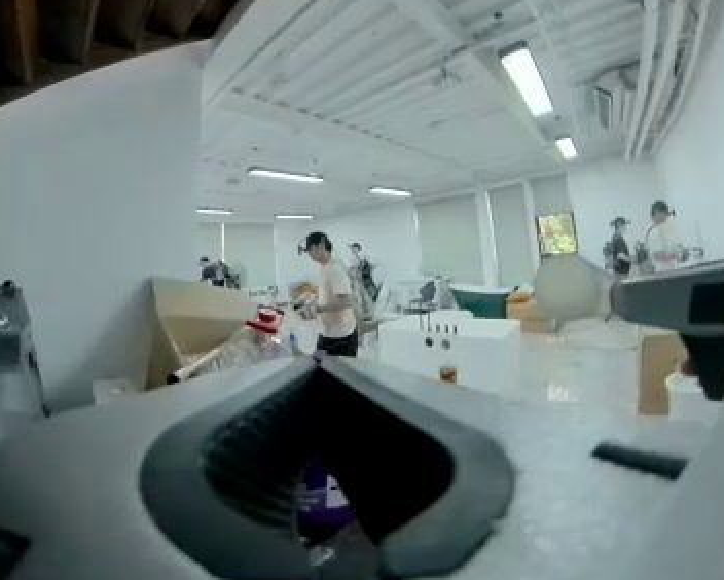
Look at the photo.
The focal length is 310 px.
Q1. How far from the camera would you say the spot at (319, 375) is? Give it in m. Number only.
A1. 0.11

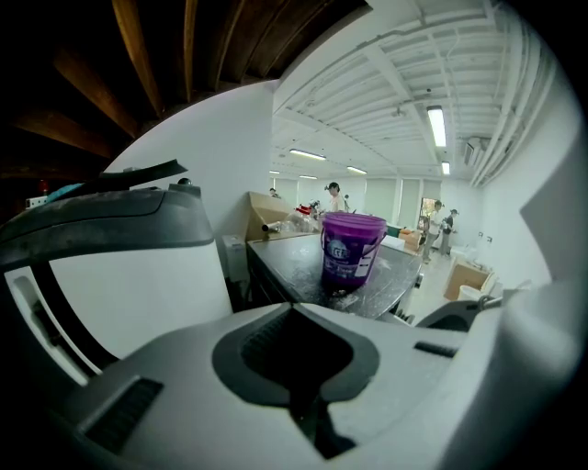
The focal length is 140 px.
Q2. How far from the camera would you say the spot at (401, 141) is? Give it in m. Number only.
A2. 2.26

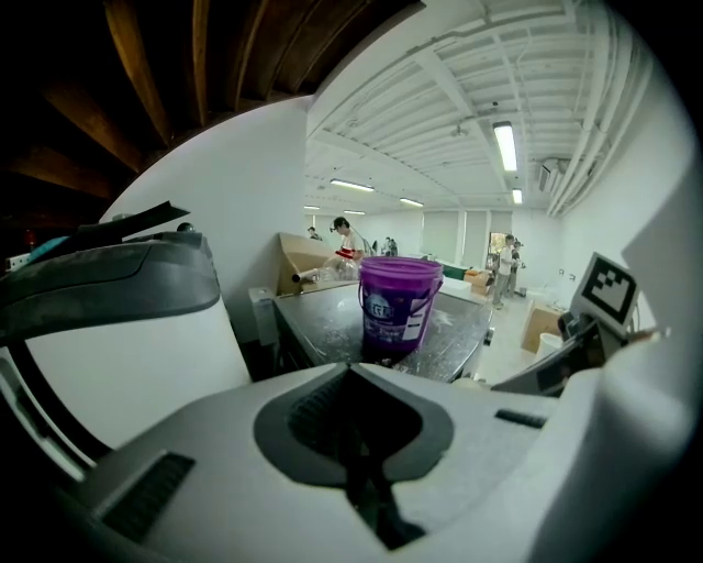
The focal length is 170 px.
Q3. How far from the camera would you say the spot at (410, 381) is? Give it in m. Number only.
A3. 0.08

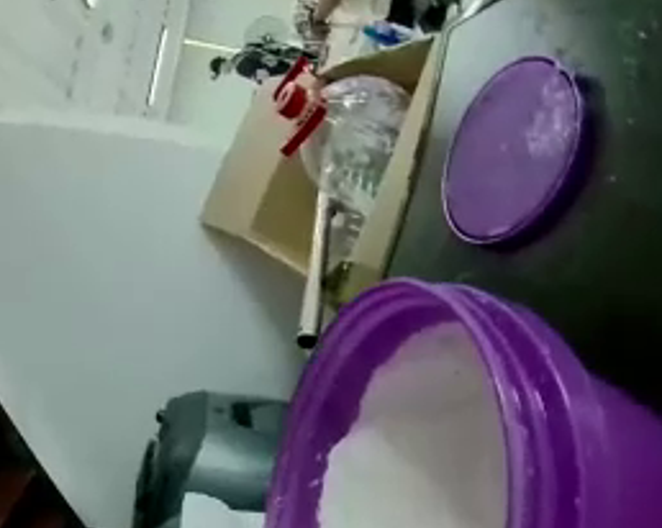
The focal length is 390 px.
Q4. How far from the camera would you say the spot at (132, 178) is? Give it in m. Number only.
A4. 1.26

